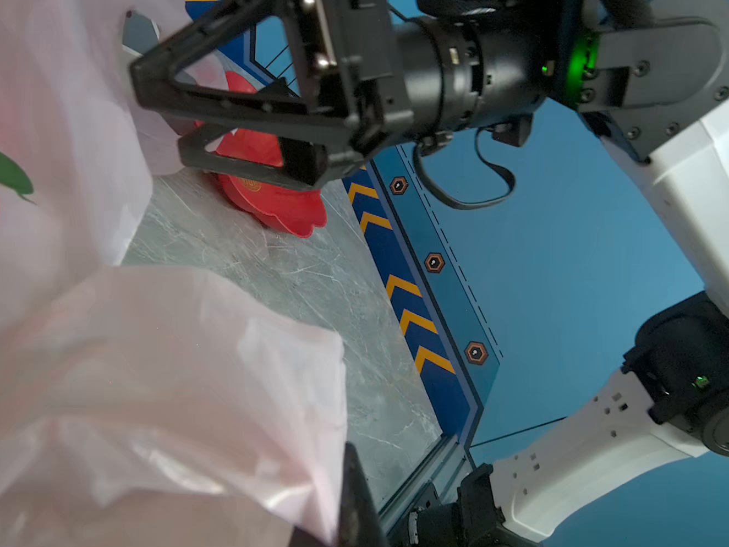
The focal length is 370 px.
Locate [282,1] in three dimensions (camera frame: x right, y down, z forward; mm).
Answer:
(-32, -97, 135)

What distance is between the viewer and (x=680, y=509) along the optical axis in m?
0.640

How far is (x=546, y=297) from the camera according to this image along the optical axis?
2.462ft

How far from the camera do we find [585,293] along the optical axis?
721 millimetres

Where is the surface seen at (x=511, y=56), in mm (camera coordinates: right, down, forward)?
(74, -103, 190)

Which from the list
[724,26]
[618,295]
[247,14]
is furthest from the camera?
[618,295]

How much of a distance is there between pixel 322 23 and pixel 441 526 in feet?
1.630

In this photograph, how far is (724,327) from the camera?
0.988ft

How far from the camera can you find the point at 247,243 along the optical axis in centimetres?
45.6

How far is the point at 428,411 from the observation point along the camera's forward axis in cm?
72.9

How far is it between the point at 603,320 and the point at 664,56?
62.9 cm

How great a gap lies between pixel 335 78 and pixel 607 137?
15.6 centimetres

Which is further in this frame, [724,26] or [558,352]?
[558,352]

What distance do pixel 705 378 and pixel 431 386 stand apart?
55.9cm

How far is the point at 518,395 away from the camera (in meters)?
0.761

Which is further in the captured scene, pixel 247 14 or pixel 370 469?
pixel 370 469

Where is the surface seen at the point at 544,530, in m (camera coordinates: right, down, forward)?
(0.176, 0.237, 0.394)

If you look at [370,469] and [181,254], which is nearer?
[181,254]

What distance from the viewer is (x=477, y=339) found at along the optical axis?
0.800 meters

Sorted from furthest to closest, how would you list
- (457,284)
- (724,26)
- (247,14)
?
(457,284), (724,26), (247,14)

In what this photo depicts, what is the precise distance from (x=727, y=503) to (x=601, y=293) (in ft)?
1.059

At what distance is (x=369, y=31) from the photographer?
14.0 cm

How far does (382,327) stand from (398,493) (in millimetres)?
266
